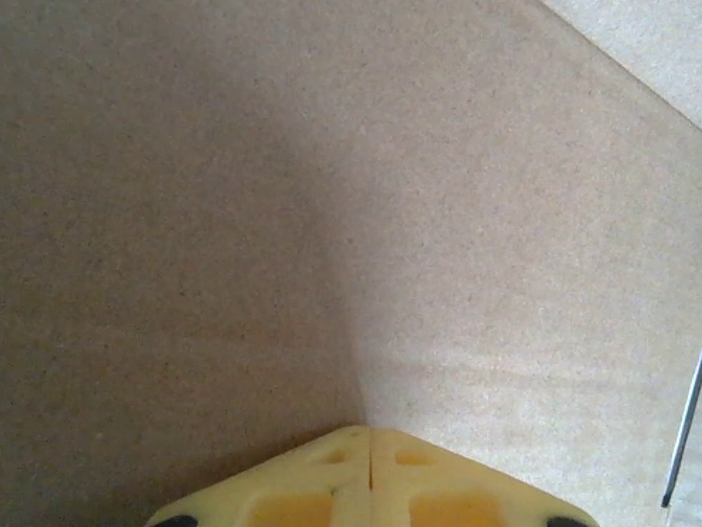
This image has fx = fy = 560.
Tell me the distance between the camera and the cardboard panel at (331, 165). (Unit: centimeters) Reply in plain English. Answer: 8.6 cm, roughly.
Depth to the spot at pixel (411, 47), please. (Unit: centimeters) Reply in plain English. Answer: It's about 9.0 cm away.
How far into the scene is the spot at pixel (559, 507), counting from the camera? (Unit: centimeters) Reply in plain English. Answer: The camera is 6.7 cm from the spot at pixel (559, 507).
Give the 3D distance separating the spot at pixel (411, 47) and the cardboard panel at (331, 165). (Unit: centimeters) Reply in plain English. Answer: They're about 2.4 cm apart.
